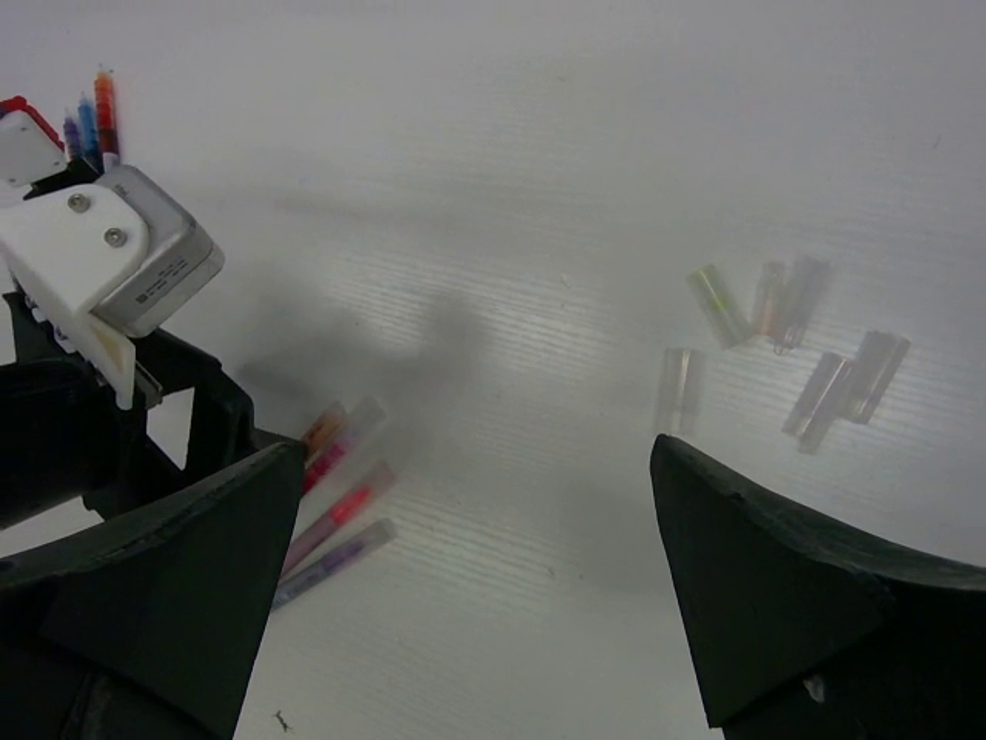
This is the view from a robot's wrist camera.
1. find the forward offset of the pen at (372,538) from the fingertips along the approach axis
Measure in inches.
Around 2.5 inches to go.
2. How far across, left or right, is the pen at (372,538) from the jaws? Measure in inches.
Looks like 2.4 inches to the left.
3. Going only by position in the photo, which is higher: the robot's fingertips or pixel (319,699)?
The robot's fingertips are higher in the photo.
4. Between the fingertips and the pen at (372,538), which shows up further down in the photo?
The pen at (372,538) is further down in the photo.
